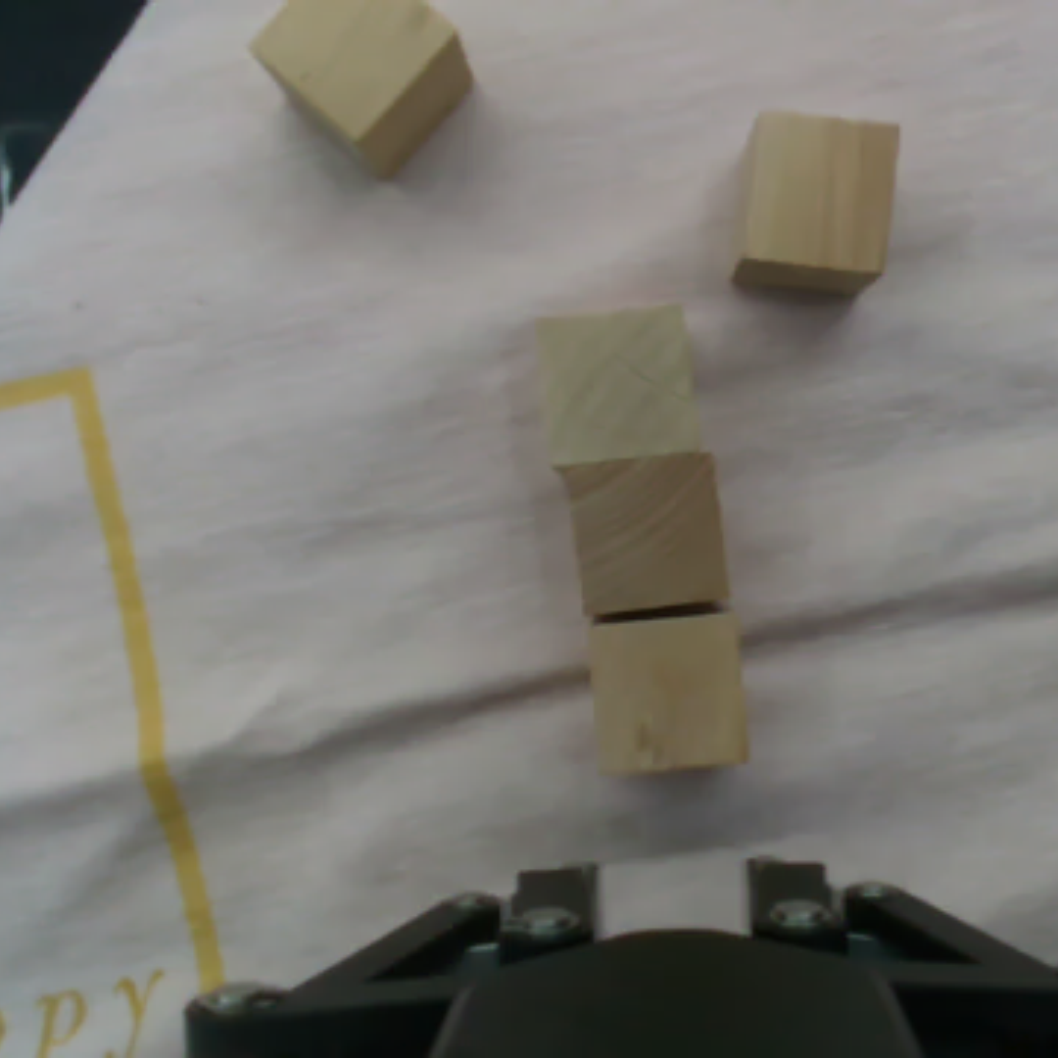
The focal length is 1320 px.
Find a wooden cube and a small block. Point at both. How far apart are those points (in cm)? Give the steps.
Wooden cube: at (665, 662), depth: about 26.3 cm
Small block: at (618, 362), depth: about 26.3 cm
Offset across the image: about 6.0 cm
Depth offset = 26.3 - 26.3 = 0.0 cm
Straight-line distance = sqrt(offset across the image^2 + depth offset^2) = sqrt(6.0^2 + 0.0^2) = 6.0 cm
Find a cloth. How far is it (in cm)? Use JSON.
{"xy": [248, 509], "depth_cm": 28.8}
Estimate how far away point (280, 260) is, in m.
0.289
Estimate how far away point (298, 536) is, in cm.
28.8
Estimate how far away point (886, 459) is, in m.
0.293
